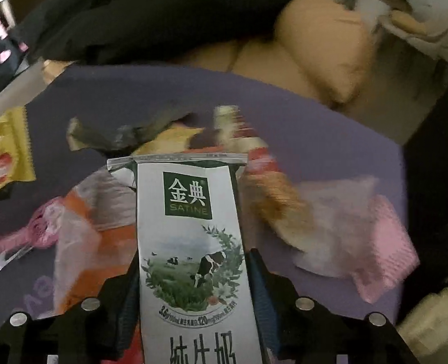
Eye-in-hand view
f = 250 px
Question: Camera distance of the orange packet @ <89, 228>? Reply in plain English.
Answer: The orange packet @ <89, 228> sits 14.2 centimeters from the camera.

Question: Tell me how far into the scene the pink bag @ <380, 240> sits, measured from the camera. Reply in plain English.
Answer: Along the camera's viewing axis, the pink bag @ <380, 240> is 16.8 centimeters out.

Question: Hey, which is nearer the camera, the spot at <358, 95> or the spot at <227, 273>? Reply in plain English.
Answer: Looking at the spot at <358, 95> and the spot at <227, 273>, what sits nearer the lens is the spot at <227, 273>.

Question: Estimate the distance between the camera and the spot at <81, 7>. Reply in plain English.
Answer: The depth at the spot at <81, 7> is 34.2 centimeters.

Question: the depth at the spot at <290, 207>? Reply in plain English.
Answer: In camera coordinates, the spot at <290, 207> has a depth of 17.7 centimeters.

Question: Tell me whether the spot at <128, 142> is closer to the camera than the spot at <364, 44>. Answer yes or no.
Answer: yes

